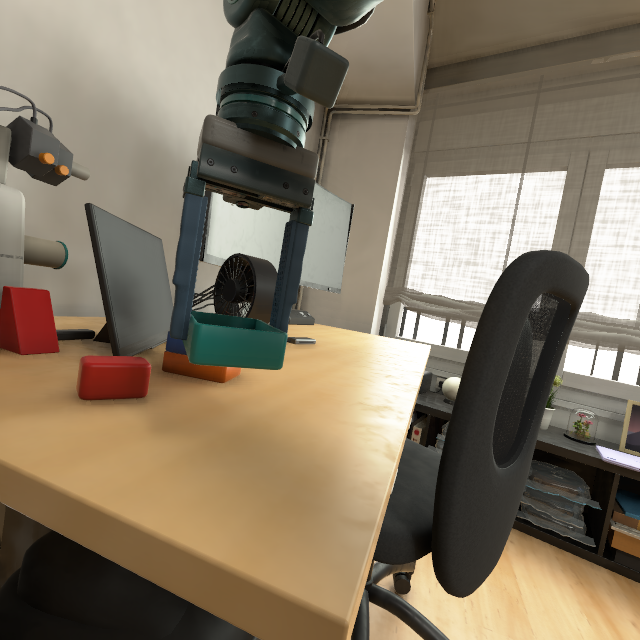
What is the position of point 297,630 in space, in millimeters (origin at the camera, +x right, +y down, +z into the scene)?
(-9, 124, 140)

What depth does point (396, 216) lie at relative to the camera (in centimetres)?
218.0

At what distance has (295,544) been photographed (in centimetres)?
17.2

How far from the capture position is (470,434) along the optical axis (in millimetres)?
526

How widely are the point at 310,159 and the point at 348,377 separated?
1.332 ft

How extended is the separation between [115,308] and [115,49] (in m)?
0.698

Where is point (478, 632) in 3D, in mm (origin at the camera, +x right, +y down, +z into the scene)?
(454, 895, 1003)

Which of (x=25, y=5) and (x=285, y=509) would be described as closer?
(x=285, y=509)

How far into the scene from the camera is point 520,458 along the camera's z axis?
0.695 meters

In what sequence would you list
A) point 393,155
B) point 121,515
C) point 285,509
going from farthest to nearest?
point 393,155, point 285,509, point 121,515

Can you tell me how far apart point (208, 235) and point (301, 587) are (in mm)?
745

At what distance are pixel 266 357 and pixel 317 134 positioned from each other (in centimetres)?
208.9

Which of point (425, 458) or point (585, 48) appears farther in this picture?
point (585, 48)

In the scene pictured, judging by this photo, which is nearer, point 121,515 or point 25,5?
point 121,515

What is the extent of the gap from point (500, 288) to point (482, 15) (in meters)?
2.130

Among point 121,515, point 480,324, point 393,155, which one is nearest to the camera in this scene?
point 121,515

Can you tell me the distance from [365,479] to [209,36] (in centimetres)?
129.3

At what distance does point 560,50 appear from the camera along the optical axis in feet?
6.265

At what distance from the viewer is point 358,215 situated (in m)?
1.996

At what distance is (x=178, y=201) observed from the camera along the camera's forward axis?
3.409ft

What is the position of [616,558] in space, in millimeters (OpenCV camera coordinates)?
(1169, 940, 1380)

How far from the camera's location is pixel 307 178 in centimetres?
25.5

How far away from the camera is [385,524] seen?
615 millimetres
